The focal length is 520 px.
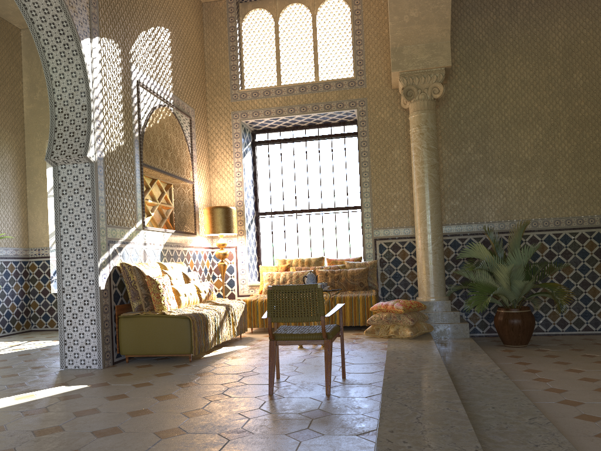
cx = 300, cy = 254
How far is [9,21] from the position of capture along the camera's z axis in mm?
13294

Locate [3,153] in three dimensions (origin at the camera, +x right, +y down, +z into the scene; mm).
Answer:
(-7394, -2511, 12926)

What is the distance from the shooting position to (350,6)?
488 inches

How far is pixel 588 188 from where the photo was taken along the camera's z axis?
439 inches

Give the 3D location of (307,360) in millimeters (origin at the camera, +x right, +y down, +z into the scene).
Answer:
(100, 1571, 7684)

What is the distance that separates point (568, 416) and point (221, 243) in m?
7.93

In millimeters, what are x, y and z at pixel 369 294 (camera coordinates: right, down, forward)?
(1434, 830, 10804)

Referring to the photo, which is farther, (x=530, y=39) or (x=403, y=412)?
(x=530, y=39)

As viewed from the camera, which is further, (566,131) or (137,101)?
(566,131)

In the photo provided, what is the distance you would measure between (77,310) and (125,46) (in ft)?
15.0

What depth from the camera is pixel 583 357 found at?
8.77m

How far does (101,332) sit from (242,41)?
8.41m

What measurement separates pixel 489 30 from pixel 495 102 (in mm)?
1622

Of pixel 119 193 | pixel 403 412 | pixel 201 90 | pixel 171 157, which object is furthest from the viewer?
pixel 201 90

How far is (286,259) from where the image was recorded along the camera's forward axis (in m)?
12.2

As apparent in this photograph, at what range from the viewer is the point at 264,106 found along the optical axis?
12.5m

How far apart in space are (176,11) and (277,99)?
9.50 feet

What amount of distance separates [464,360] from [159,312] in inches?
190

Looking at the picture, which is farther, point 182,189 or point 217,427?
point 182,189

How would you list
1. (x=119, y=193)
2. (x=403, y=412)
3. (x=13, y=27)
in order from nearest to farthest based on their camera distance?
(x=403, y=412)
(x=119, y=193)
(x=13, y=27)

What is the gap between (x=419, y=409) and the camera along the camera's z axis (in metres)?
4.96

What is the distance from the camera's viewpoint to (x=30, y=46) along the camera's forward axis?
1370 cm

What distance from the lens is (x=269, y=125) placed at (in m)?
13.1
